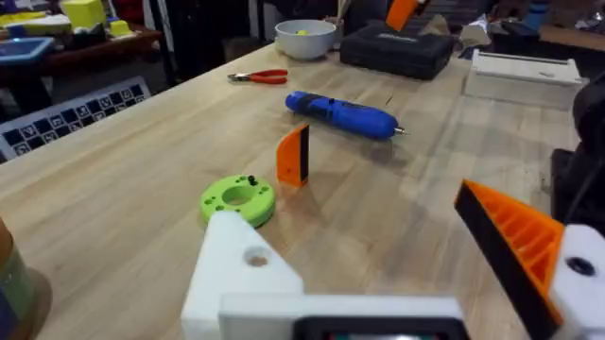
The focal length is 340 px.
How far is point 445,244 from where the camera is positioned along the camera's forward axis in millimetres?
379

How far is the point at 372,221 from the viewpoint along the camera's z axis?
0.407 meters

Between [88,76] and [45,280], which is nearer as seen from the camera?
[45,280]

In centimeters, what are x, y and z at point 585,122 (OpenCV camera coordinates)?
(28.5, -5.1, 34.3)

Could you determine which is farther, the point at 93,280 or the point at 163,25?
the point at 163,25

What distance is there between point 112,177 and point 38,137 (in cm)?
114.9

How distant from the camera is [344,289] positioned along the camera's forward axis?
0.333m

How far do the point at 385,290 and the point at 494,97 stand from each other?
529 mm

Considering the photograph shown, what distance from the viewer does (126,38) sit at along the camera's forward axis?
4.687 feet

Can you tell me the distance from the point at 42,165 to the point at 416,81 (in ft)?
2.322

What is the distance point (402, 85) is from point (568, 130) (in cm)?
30.4

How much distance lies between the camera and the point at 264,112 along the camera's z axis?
0.637 metres

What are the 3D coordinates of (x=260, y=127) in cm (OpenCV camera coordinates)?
(-6.8, -8.0, 59.3)

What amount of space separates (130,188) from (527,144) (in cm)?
59.4

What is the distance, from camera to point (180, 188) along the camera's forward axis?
46.0 centimetres

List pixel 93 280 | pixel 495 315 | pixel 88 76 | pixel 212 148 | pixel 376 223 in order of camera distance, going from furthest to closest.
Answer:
pixel 88 76 → pixel 212 148 → pixel 376 223 → pixel 93 280 → pixel 495 315

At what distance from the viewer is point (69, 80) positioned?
3.269m

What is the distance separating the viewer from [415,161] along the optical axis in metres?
0.508

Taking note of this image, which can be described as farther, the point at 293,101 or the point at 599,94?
the point at 293,101

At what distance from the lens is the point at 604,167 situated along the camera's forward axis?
1.175 ft

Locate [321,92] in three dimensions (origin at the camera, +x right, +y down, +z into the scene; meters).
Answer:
(0.046, -0.168, 0.711)

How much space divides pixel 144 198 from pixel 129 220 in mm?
40

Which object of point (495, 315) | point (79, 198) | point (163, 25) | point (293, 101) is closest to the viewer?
point (495, 315)
